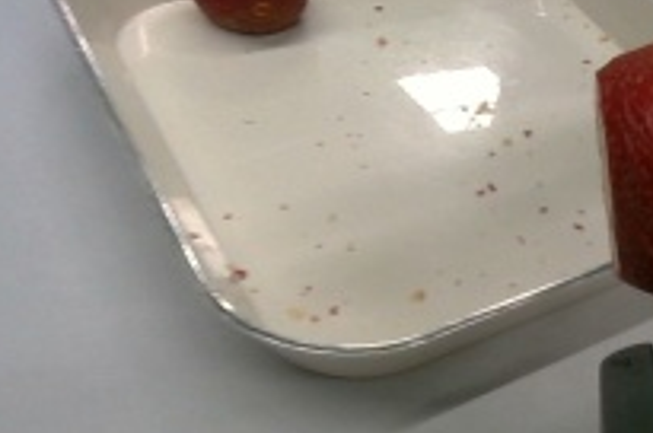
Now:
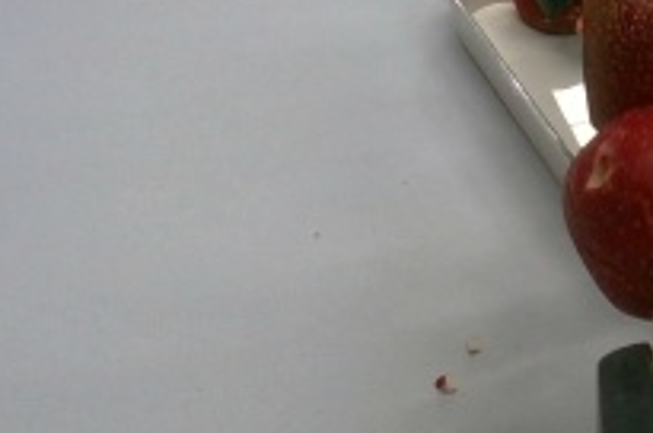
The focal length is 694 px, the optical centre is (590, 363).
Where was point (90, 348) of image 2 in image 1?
out of view
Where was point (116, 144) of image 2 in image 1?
out of view
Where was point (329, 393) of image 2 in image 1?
out of view
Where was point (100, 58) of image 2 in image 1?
out of view
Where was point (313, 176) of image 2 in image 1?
out of view
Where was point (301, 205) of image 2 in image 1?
out of view
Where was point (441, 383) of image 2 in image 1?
out of view
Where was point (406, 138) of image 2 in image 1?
out of view
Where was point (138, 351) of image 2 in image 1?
out of view
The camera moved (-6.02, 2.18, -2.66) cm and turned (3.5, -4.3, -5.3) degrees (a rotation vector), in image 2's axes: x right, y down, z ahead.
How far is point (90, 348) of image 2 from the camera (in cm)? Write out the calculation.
Same point in image 1: out of view, so can't triangulate
Depth by eye ≈ 12.6 cm
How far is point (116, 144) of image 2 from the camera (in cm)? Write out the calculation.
Same point in image 1: out of view, so can't triangulate
Depth by eye ≈ 15.7 cm
